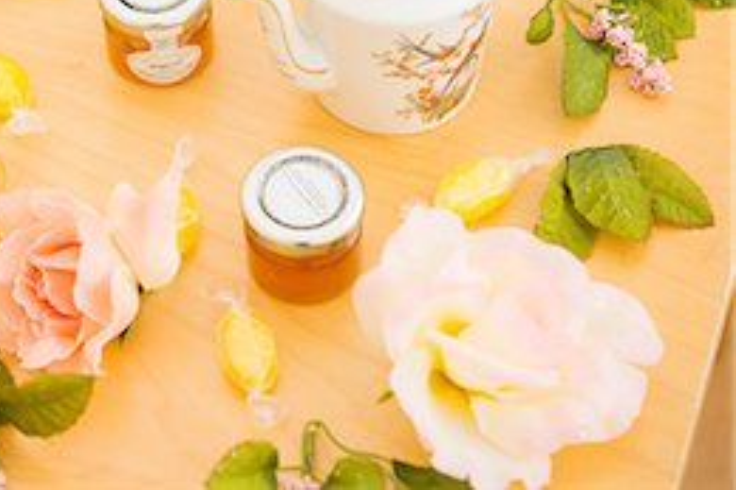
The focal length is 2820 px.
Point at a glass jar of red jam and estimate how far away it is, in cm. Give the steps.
Location: (304, 225)
Edge pixels: (301, 148), (307, 301)
Apparent size = √((307 − 301)² + (301 − 148)²) = 153 px
Physical size ≈ 5.4 cm
Depth = focal length × physical size ÷ apparent size = 2820 × 5.4 ÷ 153 = 99.5 cm
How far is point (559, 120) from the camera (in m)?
1.070
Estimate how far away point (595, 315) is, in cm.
96.1
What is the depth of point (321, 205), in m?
0.991
